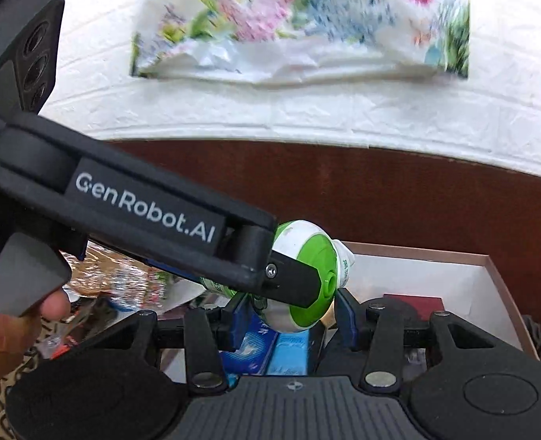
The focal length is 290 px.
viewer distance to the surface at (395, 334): 75 mm
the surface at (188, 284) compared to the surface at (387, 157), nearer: The surface at (387, 157)
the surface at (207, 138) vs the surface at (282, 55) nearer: The surface at (282, 55)
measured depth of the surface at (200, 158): 392 mm
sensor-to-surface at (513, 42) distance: 227 mm
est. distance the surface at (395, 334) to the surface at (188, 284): 359 mm
